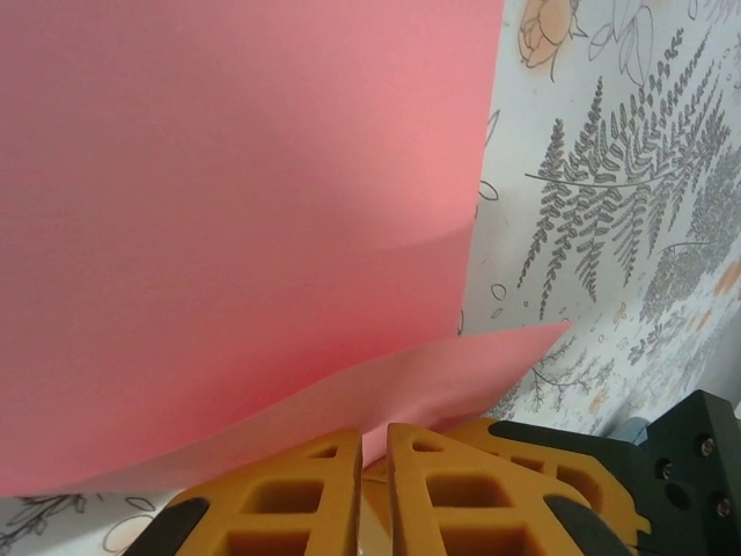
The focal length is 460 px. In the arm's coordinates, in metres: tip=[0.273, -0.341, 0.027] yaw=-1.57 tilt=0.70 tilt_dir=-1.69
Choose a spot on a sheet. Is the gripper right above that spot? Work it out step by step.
Sheet: at (233, 209)
Spot straight below the gripper: (367, 441)
Error right in the image ≈ -0.015 m
Error up in the image ≈ 0.053 m
Image right, in the arm's axes = (cos(yaw), sin(yaw)) = (cos(-1.57), sin(-1.57)) = (0.001, -1.000)
Image up, in the arm's axes = (-sin(yaw), cos(yaw)) = (1.000, 0.001)
Move = error right * image right + error up * image up = -0.015 * (0.001, -1.000) + 0.053 * (1.000, 0.001) = (0.053, 0.015) m
Goal = tip + move = (0.273, -0.341) + (0.053, 0.015) = (0.326, -0.326) m
Distance to move = sqrt(0.053^2 + 0.015^2) = 0.055 m
Lined up (within 0.02 m)? 0.055 >= 0.02, so no
